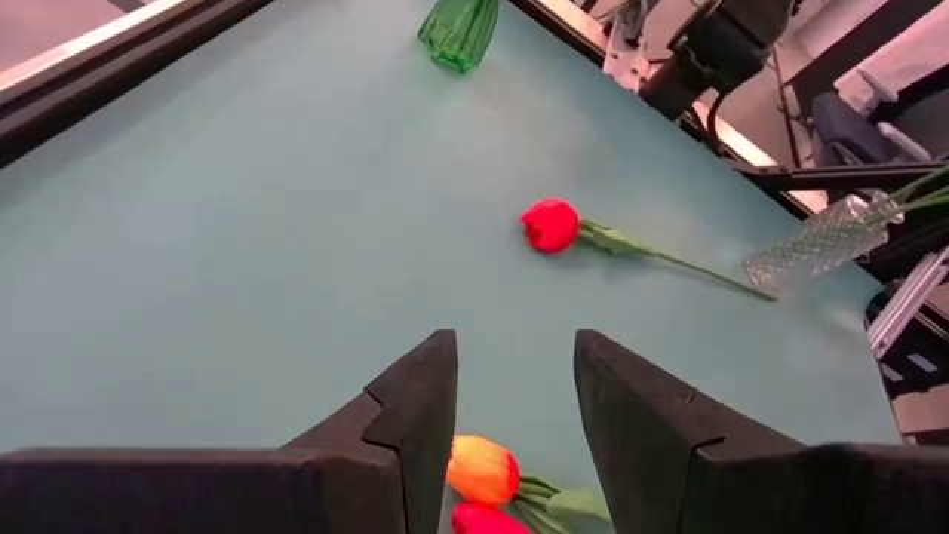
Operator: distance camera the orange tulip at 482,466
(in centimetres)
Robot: I'd estimate 24 cm.
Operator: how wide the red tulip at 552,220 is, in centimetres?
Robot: 5 cm wide.
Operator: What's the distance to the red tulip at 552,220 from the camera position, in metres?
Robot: Depth: 0.38 m.
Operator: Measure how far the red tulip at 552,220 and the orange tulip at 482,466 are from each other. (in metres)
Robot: ~0.20 m
